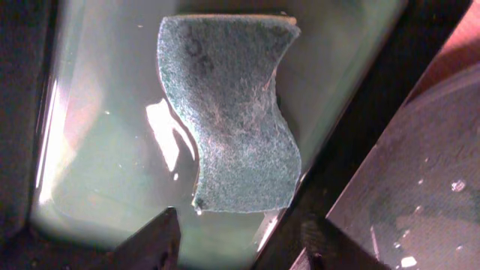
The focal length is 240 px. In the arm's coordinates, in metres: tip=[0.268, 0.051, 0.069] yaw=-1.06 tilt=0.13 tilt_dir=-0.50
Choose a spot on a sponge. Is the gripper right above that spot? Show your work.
Sponge: pixel (233, 112)
Spot straight below the gripper: (230, 158)
Error right in the picture ≈ 0.001 m
Error up in the picture ≈ 0.029 m
Picture right, in the arm's axes = (cos(yaw), sin(yaw)) = (cos(-1.06), sin(-1.06)) = (0.489, -0.872)
Picture up, in the arm's axes = (-sin(yaw), cos(yaw)) = (0.872, 0.489)
Move = error right · picture right + error up · picture up = 0.001 · (0.489, -0.872) + 0.029 · (0.872, 0.489) = (0.026, 0.013) m
Target = tip + move = (0.268, 0.051) + (0.026, 0.013) = (0.294, 0.064) m
Distance to move = √(0.026² + 0.013²) = 0.029 m
Lined up (within 0.02 m)? 0.029 ≥ 0.02, so no
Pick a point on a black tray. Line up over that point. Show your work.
Black tray: pixel (420, 187)
Spot straight below the gripper: (230, 158)
Error right in the picture ≈ 0.160 m
Error up in the picture ≈ -0.047 m
Picture right, in the arm's axes = (cos(yaw), sin(yaw)) = (cos(-1.06), sin(-1.06)) = (0.489, -0.872)
Picture up, in the arm's axes = (-sin(yaw), cos(yaw)) = (0.872, 0.489)
Move = error right · picture right + error up · picture up = 0.160 · (0.489, -0.872) + (-0.047) · (0.872, 0.489) = (0.037, -0.163) m
Target = tip + move = (0.268, 0.051) + (0.037, -0.163) = (0.305, -0.112) m
Distance to move = √(0.037² + (-0.163)²) = 0.167 m
Lined up to begin with (within 0.02 m)? 0.167 ≥ 0.02, so no
